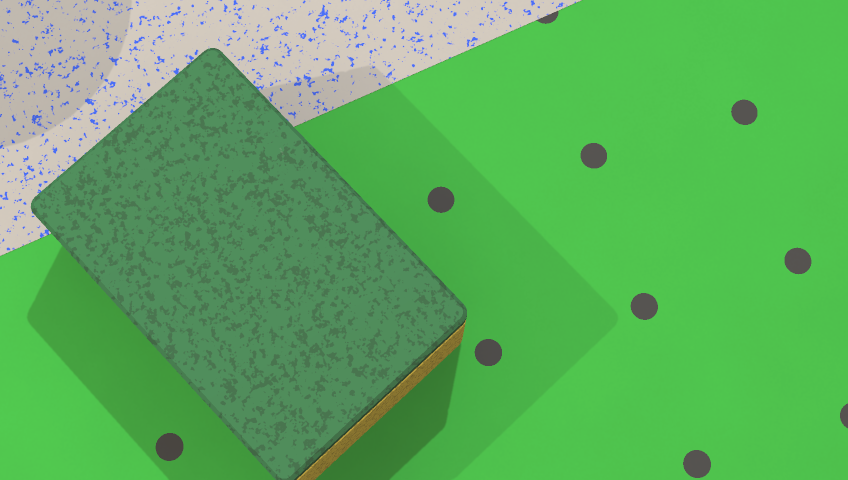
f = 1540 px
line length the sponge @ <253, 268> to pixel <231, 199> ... 1.7 cm
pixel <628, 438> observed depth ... 38.8 cm
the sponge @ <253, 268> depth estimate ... 35.7 cm
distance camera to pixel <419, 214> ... 40.0 cm
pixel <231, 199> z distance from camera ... 36.1 cm
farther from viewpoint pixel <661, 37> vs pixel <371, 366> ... Pixel <661, 37>
